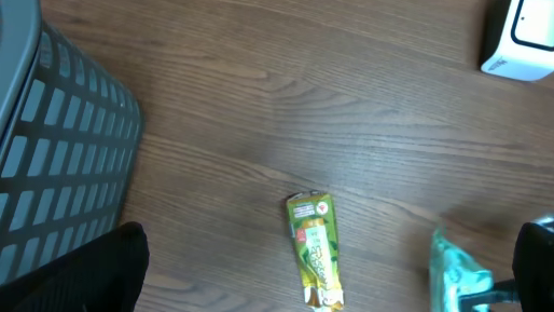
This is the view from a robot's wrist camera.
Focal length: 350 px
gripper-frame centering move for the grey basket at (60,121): left: 19 cm, down: 4 cm
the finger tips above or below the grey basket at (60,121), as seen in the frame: below
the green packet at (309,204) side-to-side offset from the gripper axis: left: 2 cm
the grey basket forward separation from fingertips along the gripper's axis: 16 cm
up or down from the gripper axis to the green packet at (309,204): down
